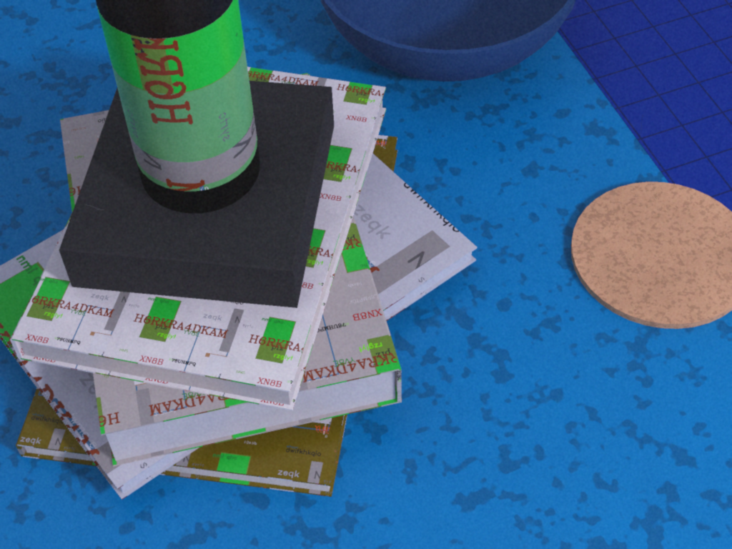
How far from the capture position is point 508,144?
0.699 metres

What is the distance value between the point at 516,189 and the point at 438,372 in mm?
127

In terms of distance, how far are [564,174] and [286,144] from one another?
18.4 centimetres

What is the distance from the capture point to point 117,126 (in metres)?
0.582

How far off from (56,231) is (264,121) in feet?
0.509

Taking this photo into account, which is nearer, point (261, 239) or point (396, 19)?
point (261, 239)

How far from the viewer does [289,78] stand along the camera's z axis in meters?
0.640

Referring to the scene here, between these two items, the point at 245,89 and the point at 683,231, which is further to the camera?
the point at 683,231

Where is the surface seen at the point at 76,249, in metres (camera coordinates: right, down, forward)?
(-0.125, -0.011, 0.538)

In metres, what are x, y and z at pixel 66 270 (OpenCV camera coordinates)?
(-0.137, -0.002, 0.567)

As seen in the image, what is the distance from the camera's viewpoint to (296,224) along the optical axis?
1.782 feet

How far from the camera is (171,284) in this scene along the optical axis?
1.798ft

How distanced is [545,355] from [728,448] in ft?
0.316

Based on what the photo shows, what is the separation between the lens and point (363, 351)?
55.6 cm

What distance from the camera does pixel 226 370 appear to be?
1.745ft

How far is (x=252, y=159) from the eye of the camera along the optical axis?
548mm

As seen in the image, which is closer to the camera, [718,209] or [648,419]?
[648,419]
